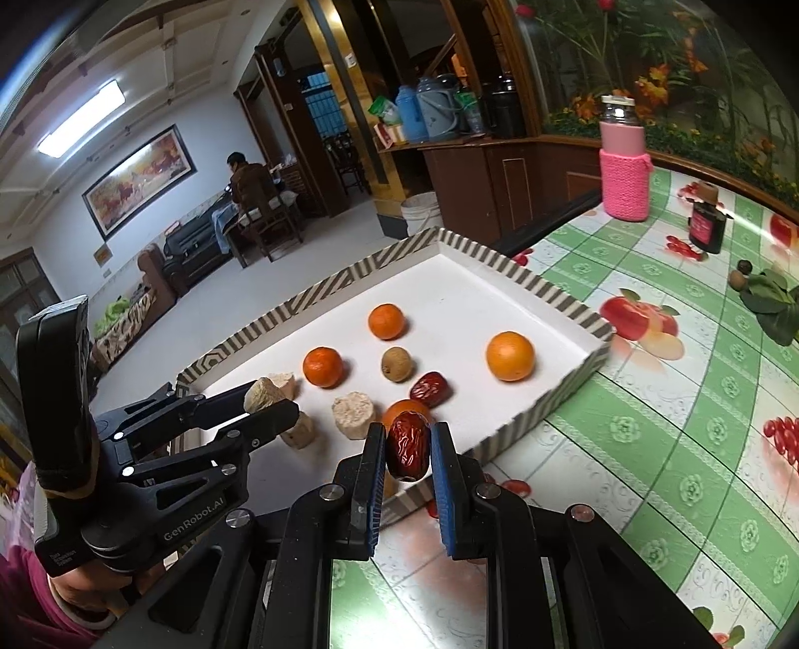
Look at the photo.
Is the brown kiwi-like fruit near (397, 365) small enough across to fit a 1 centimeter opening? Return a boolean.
false
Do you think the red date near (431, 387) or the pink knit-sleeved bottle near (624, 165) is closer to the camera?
red date
